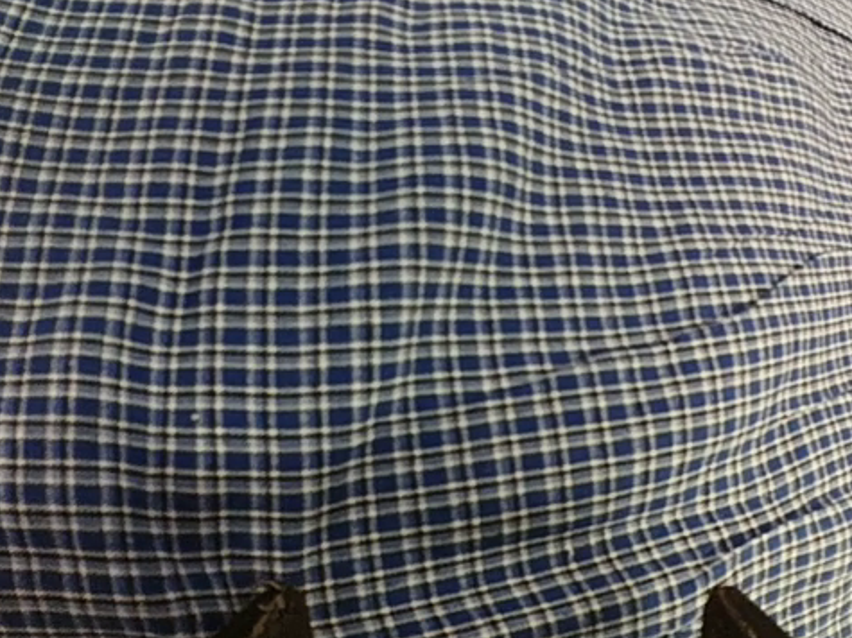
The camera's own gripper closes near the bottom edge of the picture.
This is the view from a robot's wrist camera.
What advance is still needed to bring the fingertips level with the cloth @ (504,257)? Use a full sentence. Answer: The gripper's remaining advance to be level with the cloth @ (504,257) is 5 cm.
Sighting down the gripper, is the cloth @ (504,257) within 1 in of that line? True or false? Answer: False
